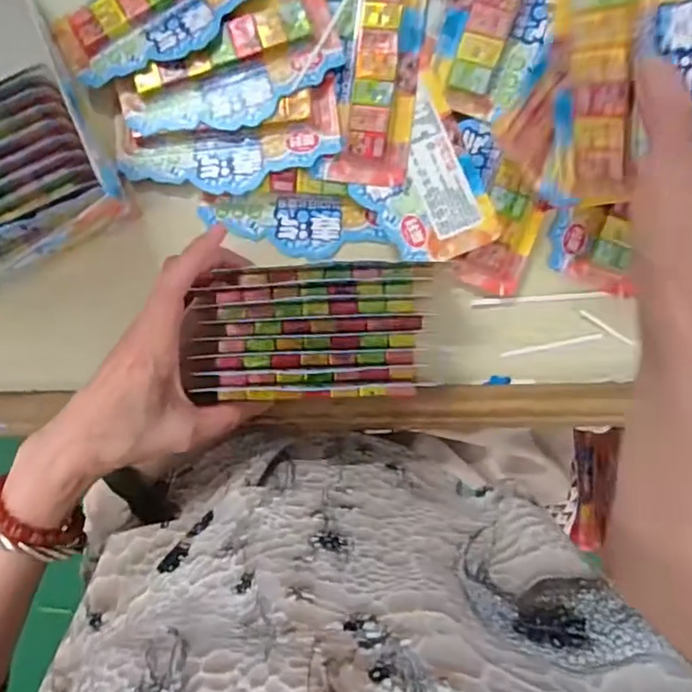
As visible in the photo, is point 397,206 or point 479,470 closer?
point 397,206

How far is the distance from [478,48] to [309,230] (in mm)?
155

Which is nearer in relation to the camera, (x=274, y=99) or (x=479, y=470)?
(x=274, y=99)

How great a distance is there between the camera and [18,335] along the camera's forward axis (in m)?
0.41

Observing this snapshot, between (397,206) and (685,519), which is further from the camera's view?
(397,206)

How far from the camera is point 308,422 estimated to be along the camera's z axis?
0.40m

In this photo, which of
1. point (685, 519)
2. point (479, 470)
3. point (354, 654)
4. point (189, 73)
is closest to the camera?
point (354, 654)

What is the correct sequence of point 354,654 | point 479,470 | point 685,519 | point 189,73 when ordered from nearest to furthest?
point 354,654, point 685,519, point 189,73, point 479,470

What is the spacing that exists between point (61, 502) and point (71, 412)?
0.05m

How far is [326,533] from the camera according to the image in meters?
0.30

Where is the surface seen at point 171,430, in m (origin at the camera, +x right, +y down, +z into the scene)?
(-0.097, 0.046, 0.334)

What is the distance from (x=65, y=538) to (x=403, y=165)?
0.976ft

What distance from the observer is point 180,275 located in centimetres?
30.8

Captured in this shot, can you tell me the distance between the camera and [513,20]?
0.37 m

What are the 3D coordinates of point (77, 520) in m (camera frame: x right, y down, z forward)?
(-0.157, 0.102, 0.352)

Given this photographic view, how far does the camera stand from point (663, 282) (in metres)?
0.29

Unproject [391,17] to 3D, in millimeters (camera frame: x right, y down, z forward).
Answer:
(29, -212, 378)

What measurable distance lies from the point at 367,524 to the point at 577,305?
0.22m

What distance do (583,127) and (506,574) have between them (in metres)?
0.22

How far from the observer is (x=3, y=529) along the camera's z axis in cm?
31.2

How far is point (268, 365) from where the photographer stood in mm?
367

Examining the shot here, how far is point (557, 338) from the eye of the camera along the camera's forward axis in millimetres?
427

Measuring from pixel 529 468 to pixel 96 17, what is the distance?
1.407ft
